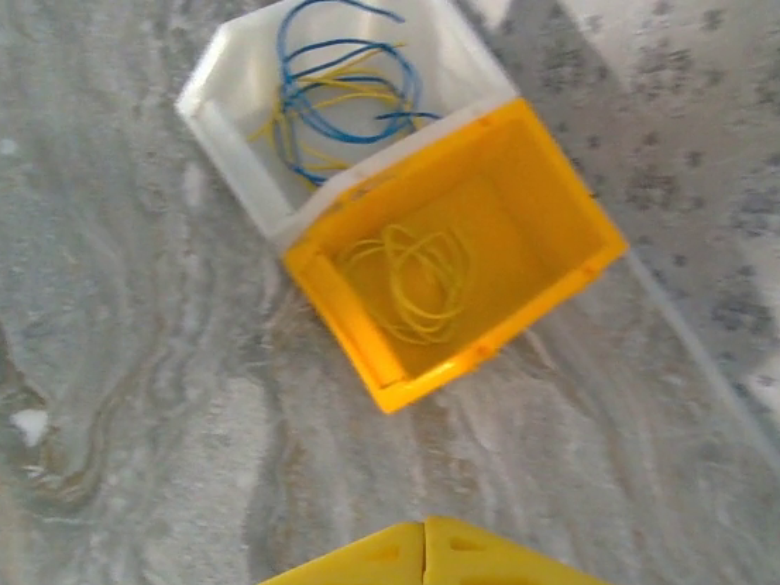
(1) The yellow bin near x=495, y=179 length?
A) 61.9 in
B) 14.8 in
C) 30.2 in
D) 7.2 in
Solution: D
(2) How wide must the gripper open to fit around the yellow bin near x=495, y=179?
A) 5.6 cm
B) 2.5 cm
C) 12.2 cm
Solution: C
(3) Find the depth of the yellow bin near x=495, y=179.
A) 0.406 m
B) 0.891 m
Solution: A
